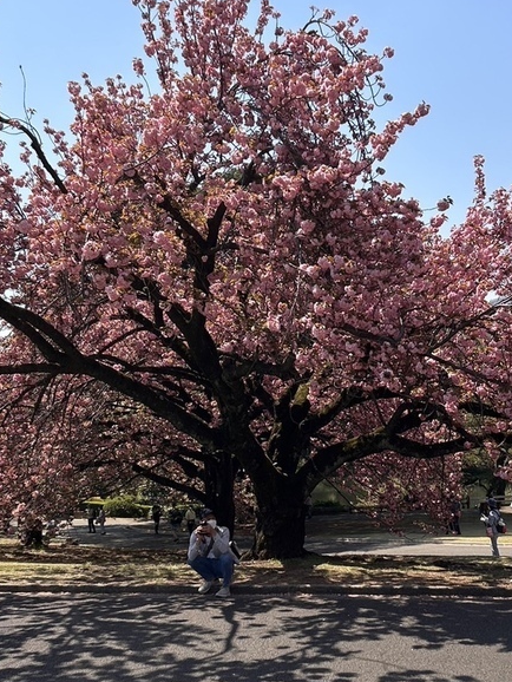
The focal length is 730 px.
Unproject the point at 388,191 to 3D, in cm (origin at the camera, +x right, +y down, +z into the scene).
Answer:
(196, -218, 1074)

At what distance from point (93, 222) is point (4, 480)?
31.1ft

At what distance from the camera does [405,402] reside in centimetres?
1290

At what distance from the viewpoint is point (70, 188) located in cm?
1136

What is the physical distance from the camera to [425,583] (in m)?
10.3

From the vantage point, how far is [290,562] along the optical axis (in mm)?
13491

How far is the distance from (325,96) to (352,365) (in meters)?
4.06

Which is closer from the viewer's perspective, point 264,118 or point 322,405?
point 264,118

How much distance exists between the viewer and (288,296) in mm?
10622

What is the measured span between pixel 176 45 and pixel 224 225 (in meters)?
3.33

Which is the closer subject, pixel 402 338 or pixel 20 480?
pixel 402 338

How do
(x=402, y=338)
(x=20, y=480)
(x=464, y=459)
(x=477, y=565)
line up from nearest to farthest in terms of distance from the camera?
(x=402, y=338) < (x=477, y=565) < (x=20, y=480) < (x=464, y=459)

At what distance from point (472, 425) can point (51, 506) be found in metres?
11.0

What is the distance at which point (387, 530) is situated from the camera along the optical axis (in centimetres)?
2839

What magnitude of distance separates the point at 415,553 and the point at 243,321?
34.1 feet

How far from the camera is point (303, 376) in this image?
543 inches

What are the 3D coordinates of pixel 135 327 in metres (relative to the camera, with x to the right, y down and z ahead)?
(-2.48, -0.25, 15.45)

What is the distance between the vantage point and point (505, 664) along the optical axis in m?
6.05

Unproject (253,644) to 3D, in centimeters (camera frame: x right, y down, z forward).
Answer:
(-3, 313, 727)

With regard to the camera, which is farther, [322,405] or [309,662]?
[322,405]

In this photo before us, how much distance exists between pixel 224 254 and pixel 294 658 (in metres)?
7.67

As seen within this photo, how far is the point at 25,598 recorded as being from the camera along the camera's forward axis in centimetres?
1104

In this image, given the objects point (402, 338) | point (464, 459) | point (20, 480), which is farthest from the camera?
point (464, 459)
